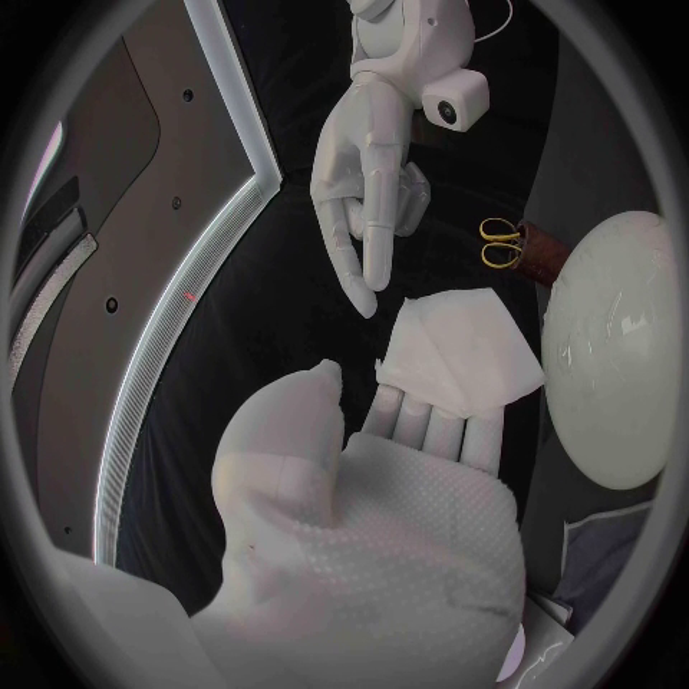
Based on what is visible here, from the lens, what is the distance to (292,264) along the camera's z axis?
0.958 metres

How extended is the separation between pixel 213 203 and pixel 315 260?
35.23 inches

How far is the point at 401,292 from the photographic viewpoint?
718 millimetres

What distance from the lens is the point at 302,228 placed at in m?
1.049

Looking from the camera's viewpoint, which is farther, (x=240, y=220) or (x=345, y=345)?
(x=240, y=220)

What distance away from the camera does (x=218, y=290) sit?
1079mm

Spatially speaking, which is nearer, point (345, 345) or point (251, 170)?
point (345, 345)

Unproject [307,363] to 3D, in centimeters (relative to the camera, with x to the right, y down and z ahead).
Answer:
(-14.9, 5.2, 73.7)

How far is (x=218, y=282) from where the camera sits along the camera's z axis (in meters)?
1.113

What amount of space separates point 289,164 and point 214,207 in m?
0.608

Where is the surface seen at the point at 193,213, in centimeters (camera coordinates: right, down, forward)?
(-102.0, -70.9, 94.2)

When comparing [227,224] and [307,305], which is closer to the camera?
[307,305]

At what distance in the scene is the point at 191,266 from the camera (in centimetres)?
103.6

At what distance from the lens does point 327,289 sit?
2.746 ft

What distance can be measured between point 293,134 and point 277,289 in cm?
91.5

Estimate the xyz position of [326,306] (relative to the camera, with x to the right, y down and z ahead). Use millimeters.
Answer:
(-85, -134, 807)

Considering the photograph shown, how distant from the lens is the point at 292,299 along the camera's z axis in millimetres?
875

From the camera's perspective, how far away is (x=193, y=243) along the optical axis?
1018 millimetres

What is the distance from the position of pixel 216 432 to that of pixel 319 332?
0.604 meters

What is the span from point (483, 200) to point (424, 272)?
20.50 inches

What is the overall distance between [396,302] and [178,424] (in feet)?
4.001
